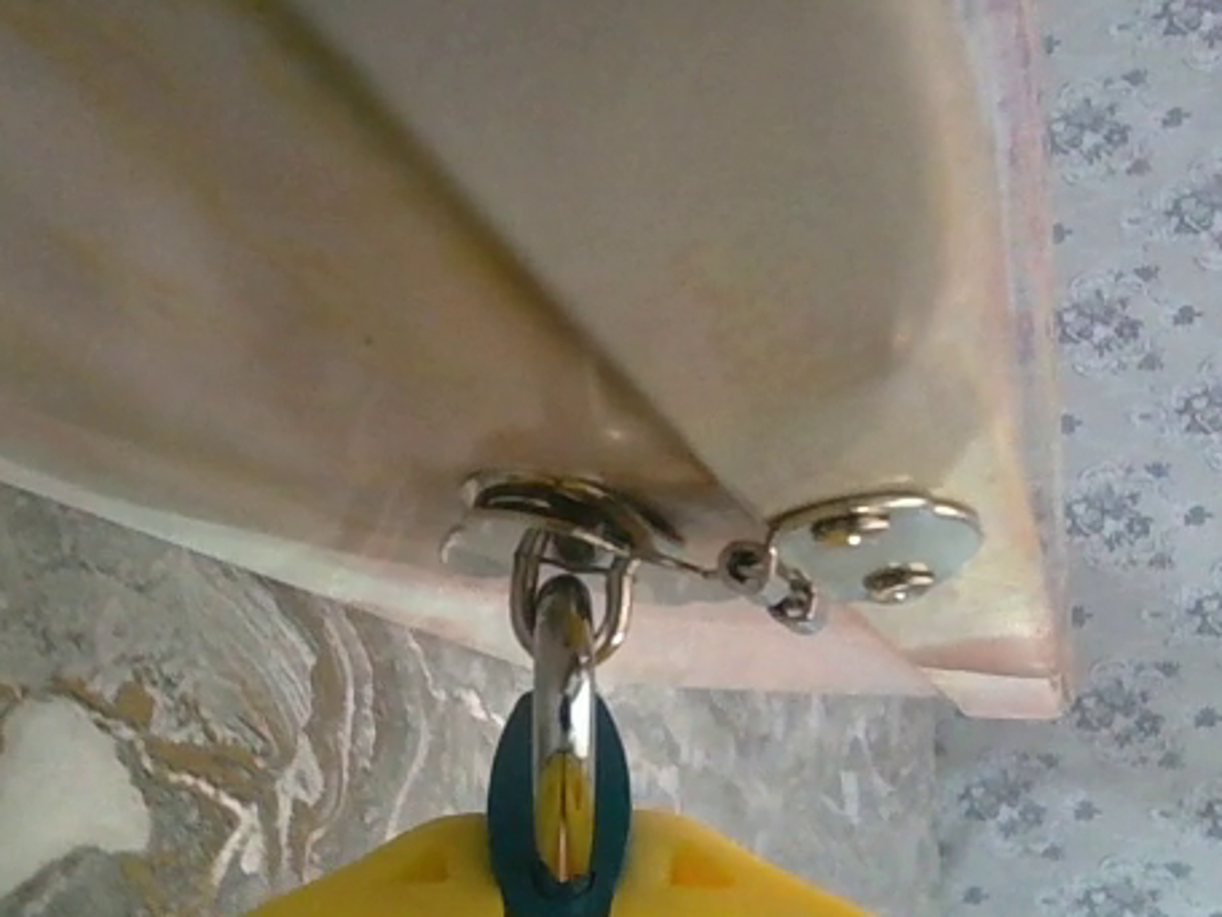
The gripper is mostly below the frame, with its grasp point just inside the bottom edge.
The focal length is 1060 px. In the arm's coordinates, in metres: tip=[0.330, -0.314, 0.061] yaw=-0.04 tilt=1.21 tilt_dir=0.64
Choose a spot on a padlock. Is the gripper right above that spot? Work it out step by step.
Padlock: at (561, 816)
Spot straight below the gripper: (176, 849)
Gap right in the picture ≈ -0.015 m (measured in the arm's xy plane; from this camera angle, the point appears right of the landing spot)
Gap up in the picture ≈ 0.007 m
Picture right, in the arm's axes = (cos(yaw), sin(yaw)) = (cos(-0.04), sin(-0.04)) = (0.999, -0.040)
Picture up, in the arm's axes = (-sin(yaw), cos(yaw)) = (0.040, 0.999)
Move = gap right * picture right + gap up * picture up = -0.015 * (0.999, -0.040) + 0.007 * (0.040, 0.999) = (-0.015, 0.008) m
Target = tip + move = (0.330, -0.314) + (-0.015, 0.008) = (0.315, -0.306) m
Length of the move = sqrt((-0.015)^2 + 0.008^2) = 0.017 m
Lined up (within 0.02 m)? 0.017 < 0.02, so yes
